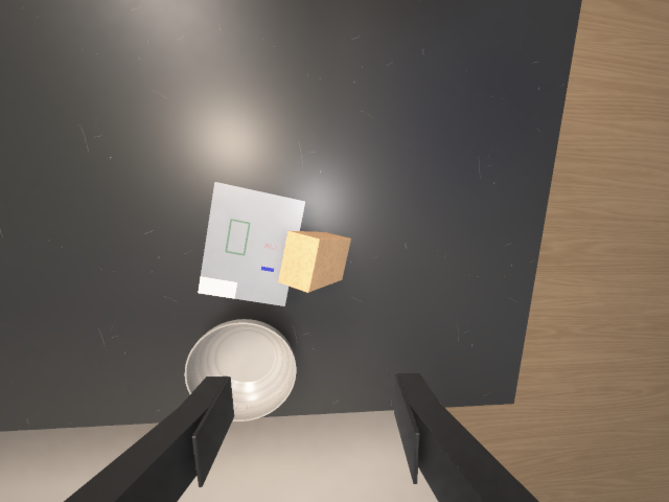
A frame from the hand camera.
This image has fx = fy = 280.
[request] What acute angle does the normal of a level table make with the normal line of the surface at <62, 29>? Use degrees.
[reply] 0°
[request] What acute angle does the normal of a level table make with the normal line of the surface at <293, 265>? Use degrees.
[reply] 31°
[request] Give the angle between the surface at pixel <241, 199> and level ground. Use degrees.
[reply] 0°
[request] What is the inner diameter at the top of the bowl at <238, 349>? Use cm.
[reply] 11.9 centimeters
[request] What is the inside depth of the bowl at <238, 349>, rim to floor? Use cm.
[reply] 3.4 centimeters
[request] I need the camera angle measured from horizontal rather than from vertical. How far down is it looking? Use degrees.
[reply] 78°
